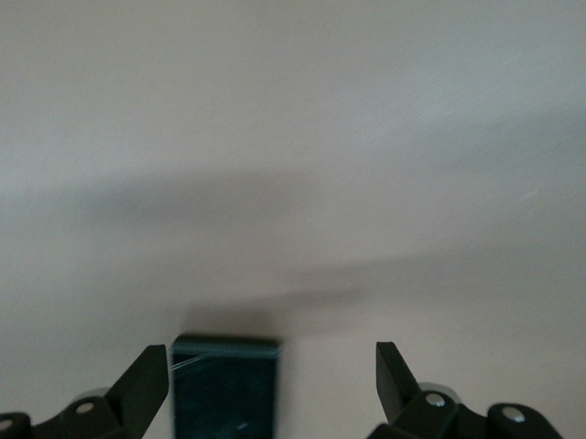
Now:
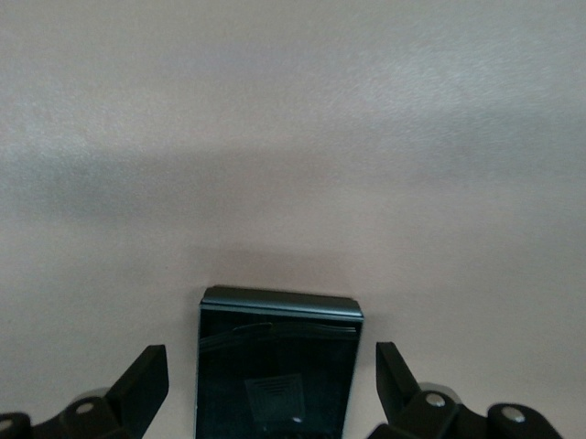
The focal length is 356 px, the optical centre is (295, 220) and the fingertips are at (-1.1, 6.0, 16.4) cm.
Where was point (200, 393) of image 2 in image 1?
[175, 407]
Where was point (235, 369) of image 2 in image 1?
[198, 391]
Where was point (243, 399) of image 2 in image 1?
[205, 412]
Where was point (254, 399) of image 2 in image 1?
[212, 413]
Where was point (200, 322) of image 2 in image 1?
[173, 358]
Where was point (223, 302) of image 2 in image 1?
[189, 347]
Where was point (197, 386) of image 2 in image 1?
[174, 402]
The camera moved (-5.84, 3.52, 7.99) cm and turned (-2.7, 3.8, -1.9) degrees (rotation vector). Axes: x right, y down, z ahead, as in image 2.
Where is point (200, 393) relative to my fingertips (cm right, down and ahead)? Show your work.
Same point in image 1: (175, 407)
Lens distortion: small
Corrected for the turn = (175, 407) rotated by (2.7, -3.8, 1.9) degrees = (145, 386)
Parallax in x = 145 − 200 = -55 px
Pixels from centre = 145 − 295 = -150 px
Depth = (focal length × move right − pixels from centre × move ahead) / parallax = (356 × (-5.84) − (-150) × 7.99) / (-55) = (-2079.04 − (-1198.5)) / (-55) = -880.54 / (-55) = 16.0 cm
Right of the camera = (x − centre x) × depth / focal length = (200 − 295) × 16.0 / 356 = -4.3 cm
Down from the camera = (y − centre y) × depth / focal length = (393 − 220) × 16.0 / 356 = 7.8 cm
From the fingertips = (right, down, depth) − fingertips = (-4.3, 7.8, 16.0) − (-1.1, 6.0, 16.4) = (-3.2, 1.8, -0.4) cm
Would closing now pinch that exact spot? maybe
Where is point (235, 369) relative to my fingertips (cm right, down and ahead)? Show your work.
Same point in image 1: (198, 391)
Lens distortion: small
Corrected for the turn = (198, 391) rotated by (2.7, -3.8, 1.9) degrees = (169, 370)
Parallax in x = 169 − 235 = -66 px
Pixels from centre = 169 − 295 = -126 px
Depth = (focal length × move right − pixels from centre × move ahead) / parallax = (356 × (-5.84) − (-126) × 7.99) / (-66) = (-2079.04 − (-1006.74)) / (-66) = -1072.3 / (-66) = 16.2 cm
Right of the camera = (x − centre x) × depth / focal length = (235 − 295) × 16.2 / 356 = -2.7 cm
Down from the camera = (y − centre y) × depth / focal length = (369 − 220) × 16.2 / 356 = 6.8 cm
From the fingertips = (right, down, depth) − fingertips = (-2.7, 6.8, 16.2) − (-1.1, 6.0, 16.4) = (-1.6, 0.8, -0.2) cm
Would closing now pinch that exact spot? yes
